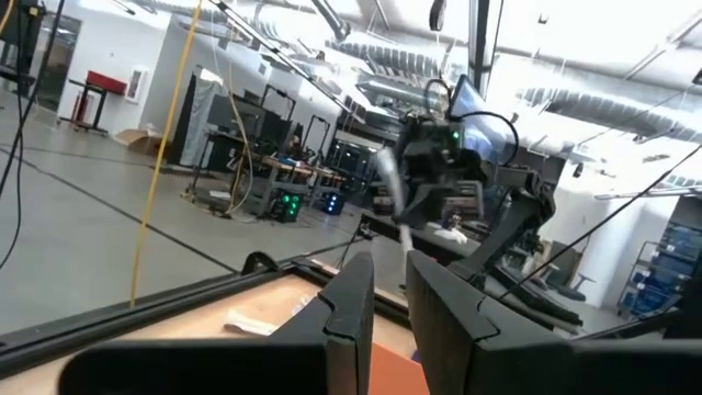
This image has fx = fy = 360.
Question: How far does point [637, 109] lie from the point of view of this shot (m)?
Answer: 3.749

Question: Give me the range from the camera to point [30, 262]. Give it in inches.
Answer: 79.6

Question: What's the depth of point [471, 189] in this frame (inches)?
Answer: 20.3

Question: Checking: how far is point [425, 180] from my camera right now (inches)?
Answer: 21.9

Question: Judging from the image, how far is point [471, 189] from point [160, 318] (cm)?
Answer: 46.2

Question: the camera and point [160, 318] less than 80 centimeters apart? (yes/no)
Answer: Yes

